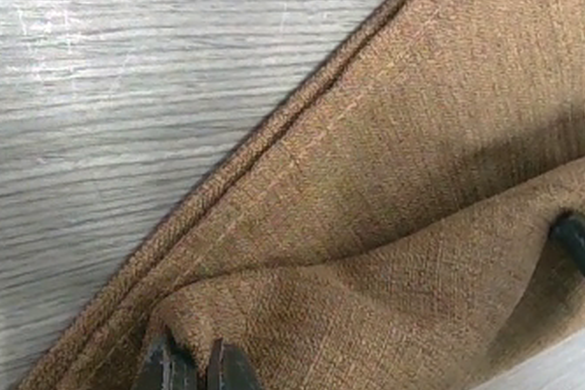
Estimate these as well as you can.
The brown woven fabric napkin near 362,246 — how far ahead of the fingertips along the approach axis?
Approximately 0.043 meters.

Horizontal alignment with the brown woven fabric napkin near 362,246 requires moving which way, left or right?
Pretty sure it's right.

